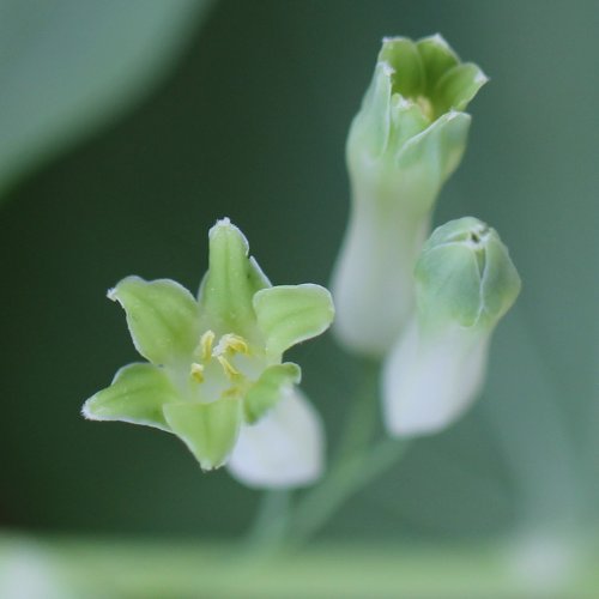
is the flower center at 218,355 further away than 18 cm from cam
No
If I'm looking through this camera, how far away is the flower petal at 230,282?
9.5 cm
Please tell me the depth of the white flower tube at 397,183 as seen from the camera.
10.1 cm
The surface at 35,448 is how far from the flower center at 218,355?
5.6 cm
In terms of depth, which comes first from the camera: the surface at 598,110 or the surface at 158,303?
The surface at 158,303
the surface at 473,246 or the surface at 35,448 nearer to camera
The surface at 473,246
